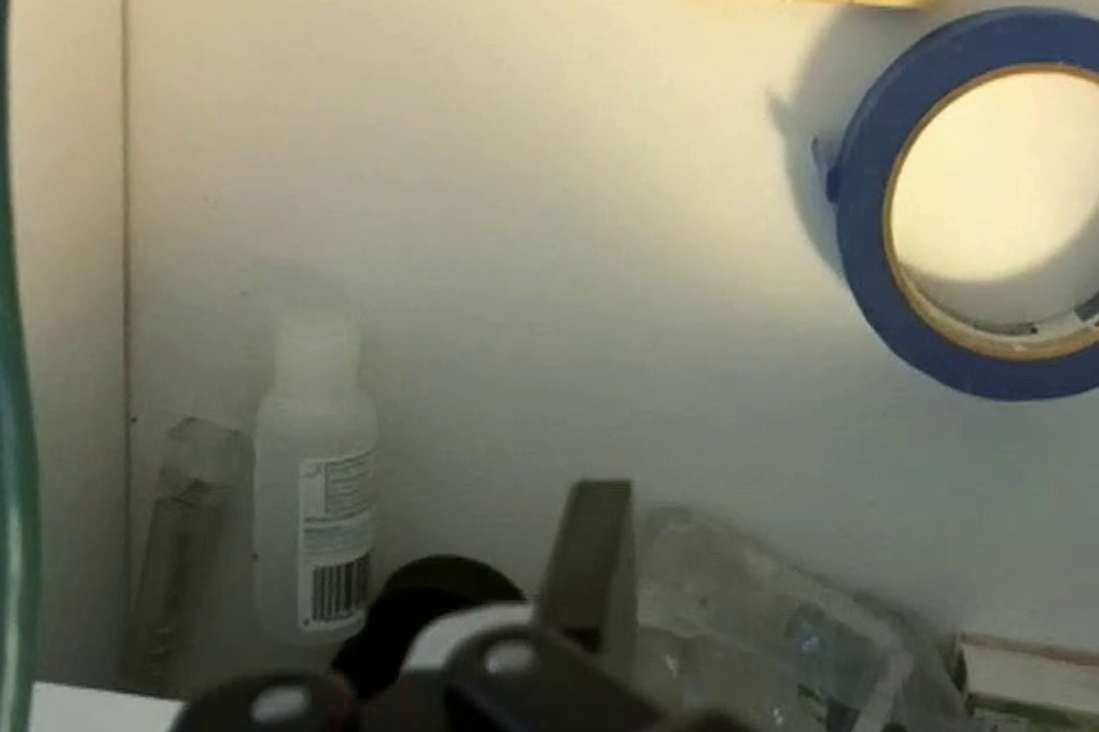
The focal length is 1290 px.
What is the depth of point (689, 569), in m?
0.40
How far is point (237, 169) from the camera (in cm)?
38.0
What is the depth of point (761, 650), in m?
0.39
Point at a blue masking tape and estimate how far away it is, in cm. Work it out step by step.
Location: (1054, 358)
Edges: (988, 13), (1077, 394)
Size in pixels = sqrt((1077 - 988)**2 + (394 - 13)**2) = 391 px
Physical size ~ 10.9 cm
Distance = focal length * physical size / size in pixels = 1290 * 10.9 / 391 = 36.0 cm
